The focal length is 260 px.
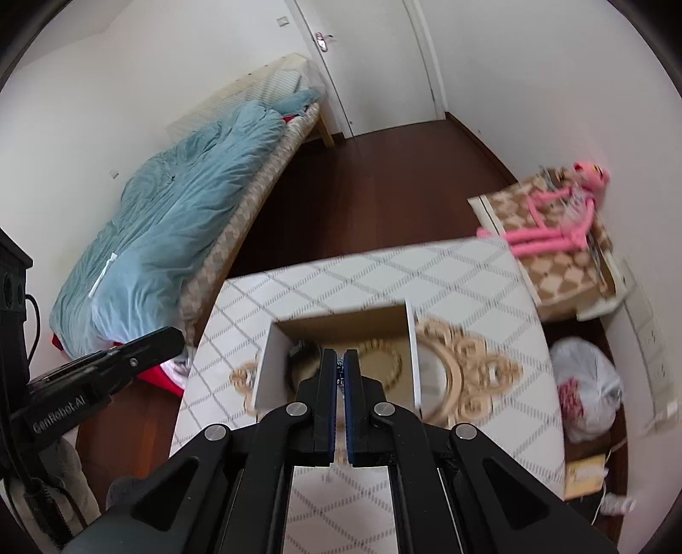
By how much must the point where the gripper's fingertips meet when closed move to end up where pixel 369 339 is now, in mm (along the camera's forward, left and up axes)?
(222, -40, -31)

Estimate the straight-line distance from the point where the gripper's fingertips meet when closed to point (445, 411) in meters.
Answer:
0.206

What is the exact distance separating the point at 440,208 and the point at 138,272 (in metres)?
1.212

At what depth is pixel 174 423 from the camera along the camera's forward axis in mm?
873

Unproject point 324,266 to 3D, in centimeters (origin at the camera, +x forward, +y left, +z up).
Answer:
(47.4, 2.7, 4.1)

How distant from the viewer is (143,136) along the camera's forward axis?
178.7 centimetres

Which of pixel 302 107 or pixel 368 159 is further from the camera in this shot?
pixel 368 159

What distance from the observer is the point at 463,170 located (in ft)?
4.240

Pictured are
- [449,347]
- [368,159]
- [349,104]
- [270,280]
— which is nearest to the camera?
[449,347]

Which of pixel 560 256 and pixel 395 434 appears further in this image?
pixel 560 256

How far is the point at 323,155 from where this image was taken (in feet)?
6.638

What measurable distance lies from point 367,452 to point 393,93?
2.429m

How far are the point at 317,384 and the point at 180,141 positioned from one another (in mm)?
2265

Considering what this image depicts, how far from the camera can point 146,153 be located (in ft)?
6.232

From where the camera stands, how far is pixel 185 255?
22.61 inches

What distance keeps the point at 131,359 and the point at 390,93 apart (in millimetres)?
2417

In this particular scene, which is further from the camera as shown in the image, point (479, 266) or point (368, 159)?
point (368, 159)

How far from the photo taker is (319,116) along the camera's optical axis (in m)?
1.867

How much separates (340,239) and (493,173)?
3.153 ft

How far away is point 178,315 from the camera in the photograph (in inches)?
21.36

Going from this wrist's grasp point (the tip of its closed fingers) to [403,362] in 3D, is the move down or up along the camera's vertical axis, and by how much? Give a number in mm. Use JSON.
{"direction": "down", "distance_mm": 55}

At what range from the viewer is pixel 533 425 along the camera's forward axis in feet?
0.676

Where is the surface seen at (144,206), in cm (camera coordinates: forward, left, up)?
(125.0, 121.3, 52.0)

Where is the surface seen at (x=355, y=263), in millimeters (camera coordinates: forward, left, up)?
(453, -29, 45)

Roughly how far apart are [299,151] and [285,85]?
0.721m

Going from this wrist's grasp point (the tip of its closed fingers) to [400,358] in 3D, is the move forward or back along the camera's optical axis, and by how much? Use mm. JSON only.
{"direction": "forward", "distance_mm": 190}

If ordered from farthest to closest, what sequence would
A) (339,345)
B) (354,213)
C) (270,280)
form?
(354,213)
(270,280)
(339,345)
